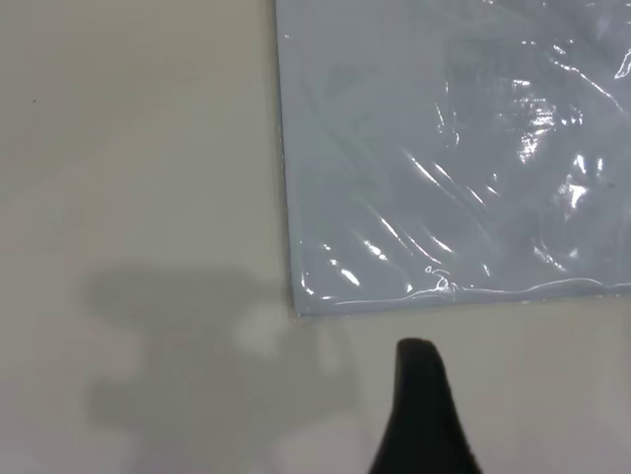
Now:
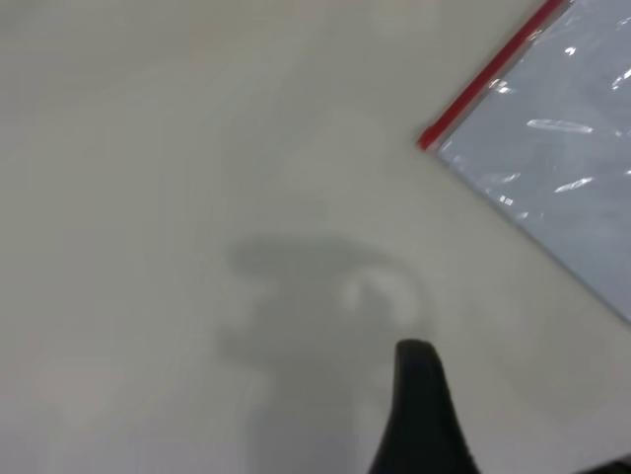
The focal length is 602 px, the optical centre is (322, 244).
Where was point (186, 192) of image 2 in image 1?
[28, 364]
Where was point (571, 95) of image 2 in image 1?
[491, 151]
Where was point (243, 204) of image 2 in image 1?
[114, 364]
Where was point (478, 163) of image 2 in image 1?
[406, 249]
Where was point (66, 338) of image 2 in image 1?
out of view
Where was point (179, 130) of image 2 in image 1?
[3, 280]
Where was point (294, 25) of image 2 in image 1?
[143, 113]
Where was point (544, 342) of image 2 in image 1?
[524, 450]
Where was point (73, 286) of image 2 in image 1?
out of view
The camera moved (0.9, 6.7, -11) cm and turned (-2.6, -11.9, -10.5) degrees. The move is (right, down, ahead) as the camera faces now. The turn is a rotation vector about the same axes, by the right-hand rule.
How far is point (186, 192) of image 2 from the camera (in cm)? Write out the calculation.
Match in image 1: (28, 364)
Lens distortion: small
With the camera's turn undone = (28, 364) rotated by (2.6, 11.9, 10.5) degrees = (158, 288)
Parallax in y = 288 − 192 = 96 px
Pixels from centre = 288 − 244 = 44 px
Depth = (focal length × move down − pixels from centre × move ahead) ÷ parallax = (602 × 6.7 − 44 × (-11)) ÷ 96 = (4033.4 − (-484)) ÷ 96 = 4517.4 ÷ 96 = 47.1 cm
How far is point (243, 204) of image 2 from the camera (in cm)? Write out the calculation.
Match in image 1: (114, 364)
Lens distortion: small
With the camera's turn undone = (114, 364) rotated by (2.6, 11.9, 10.5) degrees = (232, 304)
Parallax in y = 304 − 204 = 100 px
Pixels from centre = 304 − 244 = 60 px
Depth = (focal length × move down − pixels from centre × move ahead) ÷ parallax = (602 × 6.7 − 60 × (-11)) ÷ 100 = (4033.4 − (-660)) ÷ 100 = 4693.4 ÷ 100 = 46.9 cm
